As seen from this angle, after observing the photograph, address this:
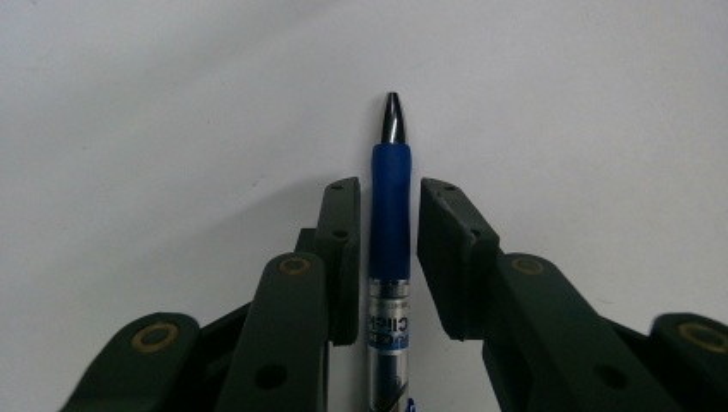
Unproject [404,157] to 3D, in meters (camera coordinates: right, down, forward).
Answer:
(0.010, -0.013, 0.096)

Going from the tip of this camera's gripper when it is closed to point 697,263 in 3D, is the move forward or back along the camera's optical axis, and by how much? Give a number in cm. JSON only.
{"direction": "forward", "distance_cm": 2.1}

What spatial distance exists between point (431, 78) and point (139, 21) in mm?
87

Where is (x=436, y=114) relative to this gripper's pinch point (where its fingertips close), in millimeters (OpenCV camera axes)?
(13, -31, 7)

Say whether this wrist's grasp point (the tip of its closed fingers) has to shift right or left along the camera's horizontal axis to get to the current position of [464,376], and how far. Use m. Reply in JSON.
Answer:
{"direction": "right", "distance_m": 0.022}

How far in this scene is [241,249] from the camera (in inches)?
4.24

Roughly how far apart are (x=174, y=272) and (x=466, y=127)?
98mm

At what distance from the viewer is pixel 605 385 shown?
4.6 cm

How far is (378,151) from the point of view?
9.6 cm

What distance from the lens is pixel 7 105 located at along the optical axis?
0.325ft

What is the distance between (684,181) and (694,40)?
52 millimetres

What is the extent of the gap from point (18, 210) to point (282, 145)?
72 mm

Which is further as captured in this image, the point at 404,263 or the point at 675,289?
the point at 675,289

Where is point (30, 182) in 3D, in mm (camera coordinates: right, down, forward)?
(-90, -6, 99)

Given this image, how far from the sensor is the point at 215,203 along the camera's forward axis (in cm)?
10.7

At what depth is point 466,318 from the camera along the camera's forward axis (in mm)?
77

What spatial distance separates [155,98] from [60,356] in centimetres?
7.5

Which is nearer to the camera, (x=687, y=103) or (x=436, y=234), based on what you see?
(x=436, y=234)

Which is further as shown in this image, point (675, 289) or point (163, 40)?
point (675, 289)

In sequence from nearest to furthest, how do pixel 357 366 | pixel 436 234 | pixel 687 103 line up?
pixel 436 234
pixel 357 366
pixel 687 103

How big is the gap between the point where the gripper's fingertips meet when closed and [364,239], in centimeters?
1.6

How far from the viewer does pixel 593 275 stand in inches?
4.94

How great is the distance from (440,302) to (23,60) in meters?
0.127

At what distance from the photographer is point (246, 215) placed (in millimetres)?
108

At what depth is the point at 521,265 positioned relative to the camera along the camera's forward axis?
0.072m

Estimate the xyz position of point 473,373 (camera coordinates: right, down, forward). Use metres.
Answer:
(0.034, 0.053, 0.117)

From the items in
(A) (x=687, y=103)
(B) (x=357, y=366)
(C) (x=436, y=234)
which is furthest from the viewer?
(A) (x=687, y=103)
